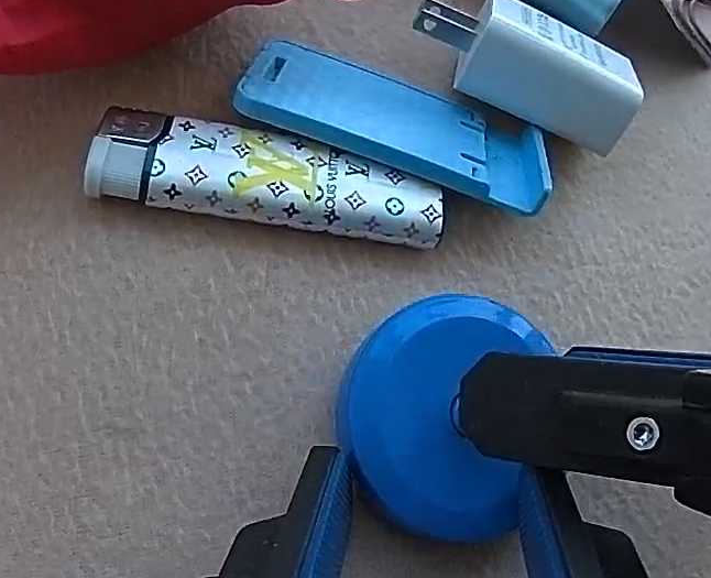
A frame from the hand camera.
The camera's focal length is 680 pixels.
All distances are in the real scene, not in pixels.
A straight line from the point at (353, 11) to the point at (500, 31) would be 5.3 centimetres long.
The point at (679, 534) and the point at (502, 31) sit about 14.0 centimetres from each other.
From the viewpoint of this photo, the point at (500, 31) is 16.5 centimetres away.
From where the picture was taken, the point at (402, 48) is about 19.5 centimetres away.
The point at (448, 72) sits 19.6 centimetres from the camera.
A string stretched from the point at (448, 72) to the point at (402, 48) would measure 1.6 centimetres.
